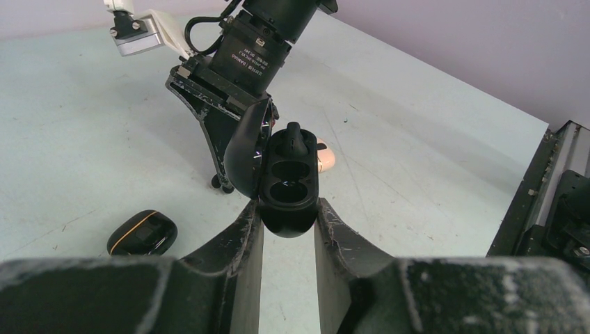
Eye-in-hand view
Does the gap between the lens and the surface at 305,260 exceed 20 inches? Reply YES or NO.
NO
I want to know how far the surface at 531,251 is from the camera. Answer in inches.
That's 13.6 inches.
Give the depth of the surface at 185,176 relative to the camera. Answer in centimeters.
Looks like 33.8 centimeters.
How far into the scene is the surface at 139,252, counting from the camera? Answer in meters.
It's roughly 0.247 meters from the lens.
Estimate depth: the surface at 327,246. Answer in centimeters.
It's about 9.3 centimeters away.
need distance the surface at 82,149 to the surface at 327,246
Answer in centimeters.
That's roughly 35.6 centimeters.
